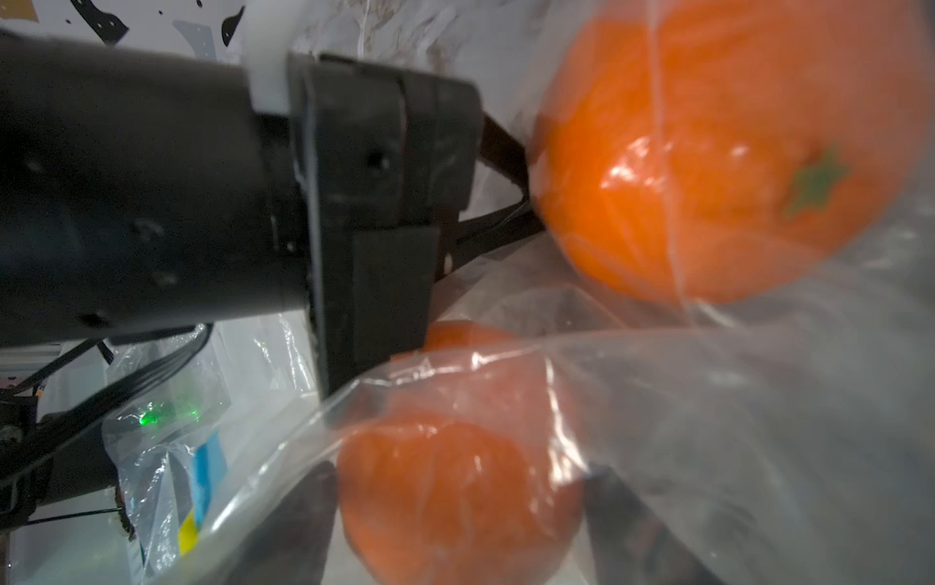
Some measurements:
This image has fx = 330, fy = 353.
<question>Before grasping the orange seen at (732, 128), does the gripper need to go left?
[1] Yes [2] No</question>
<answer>[2]</answer>
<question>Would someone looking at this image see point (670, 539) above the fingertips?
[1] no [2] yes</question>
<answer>[1]</answer>
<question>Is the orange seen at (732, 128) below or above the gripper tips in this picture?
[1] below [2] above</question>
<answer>[2]</answer>
